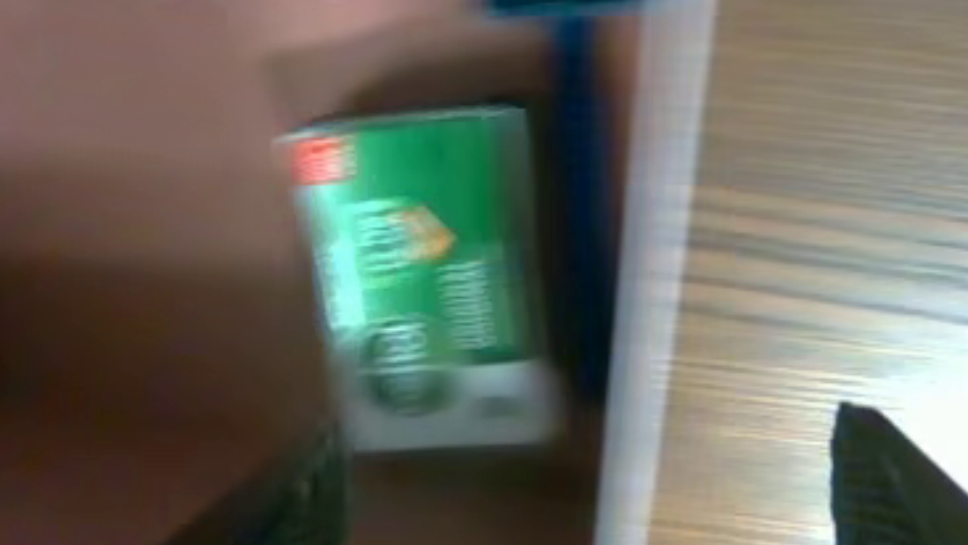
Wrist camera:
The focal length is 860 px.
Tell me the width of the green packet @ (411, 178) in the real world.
5.3 cm
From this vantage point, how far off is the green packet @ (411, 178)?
20.4 cm
